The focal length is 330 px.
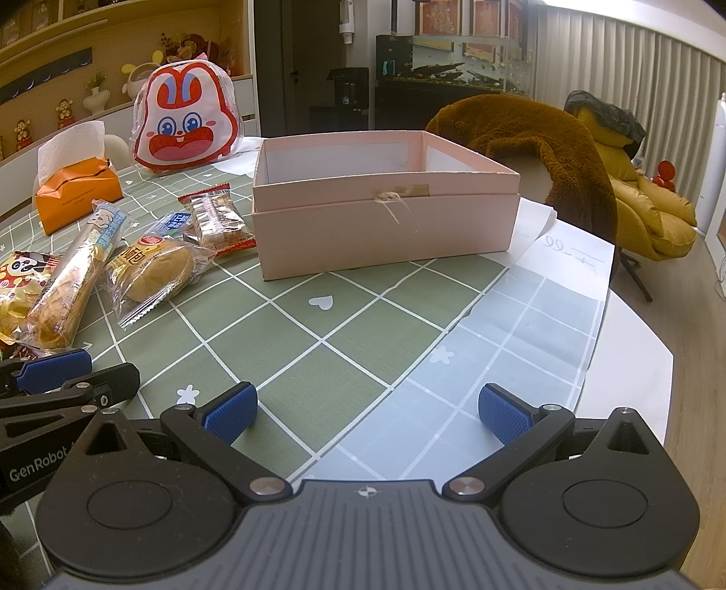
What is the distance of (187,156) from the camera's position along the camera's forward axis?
50.7 cm

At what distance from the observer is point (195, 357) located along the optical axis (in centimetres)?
17.5

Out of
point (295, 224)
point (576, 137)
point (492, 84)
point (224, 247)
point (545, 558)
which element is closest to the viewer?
point (545, 558)

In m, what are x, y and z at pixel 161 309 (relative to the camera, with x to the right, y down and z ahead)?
(-0.146, 0.002, 0.208)

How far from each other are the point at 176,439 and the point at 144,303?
0.165 m

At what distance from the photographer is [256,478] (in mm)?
57

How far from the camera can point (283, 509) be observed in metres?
0.050

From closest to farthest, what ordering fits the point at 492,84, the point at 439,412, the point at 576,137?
the point at 439,412, the point at 576,137, the point at 492,84

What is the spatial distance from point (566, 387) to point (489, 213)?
0.147 meters

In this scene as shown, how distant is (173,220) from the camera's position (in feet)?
1.019

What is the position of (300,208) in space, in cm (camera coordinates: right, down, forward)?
(-4.3, -6.3, 20.7)

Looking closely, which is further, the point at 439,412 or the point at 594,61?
the point at 594,61

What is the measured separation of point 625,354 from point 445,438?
0.145 meters

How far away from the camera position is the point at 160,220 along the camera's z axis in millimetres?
337

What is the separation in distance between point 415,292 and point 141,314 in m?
0.184

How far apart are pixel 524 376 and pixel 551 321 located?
5.8 centimetres

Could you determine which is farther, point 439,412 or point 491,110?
point 491,110

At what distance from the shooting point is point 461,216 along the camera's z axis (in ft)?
0.794

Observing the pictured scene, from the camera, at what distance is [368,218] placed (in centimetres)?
22.4

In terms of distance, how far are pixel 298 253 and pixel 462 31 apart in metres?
3.505

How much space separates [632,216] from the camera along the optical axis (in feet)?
3.901

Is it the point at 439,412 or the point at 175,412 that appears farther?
the point at 439,412

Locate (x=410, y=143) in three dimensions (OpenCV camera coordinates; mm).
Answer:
(54, -205, 389)
